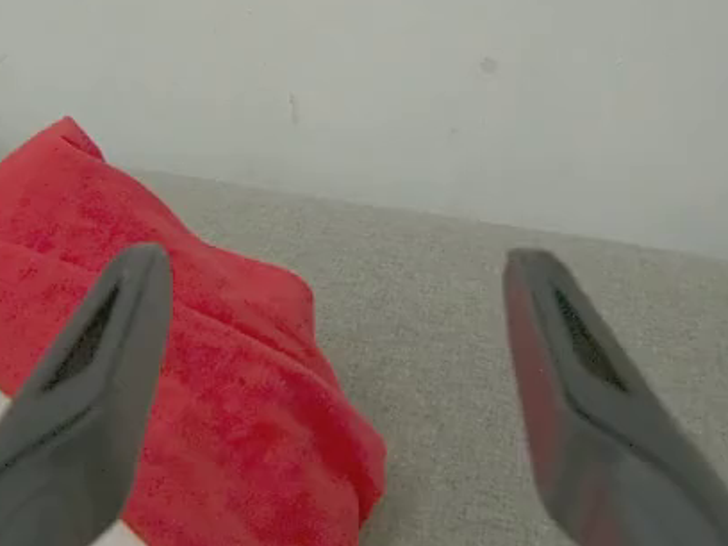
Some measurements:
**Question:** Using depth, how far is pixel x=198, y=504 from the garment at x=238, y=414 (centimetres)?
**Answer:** About 2.5 cm

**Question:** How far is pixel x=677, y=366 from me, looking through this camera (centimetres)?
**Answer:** About 34.2 cm

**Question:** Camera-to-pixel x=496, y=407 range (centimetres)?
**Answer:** About 31.1 cm

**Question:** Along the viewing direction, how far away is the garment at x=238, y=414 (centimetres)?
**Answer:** About 22.7 cm

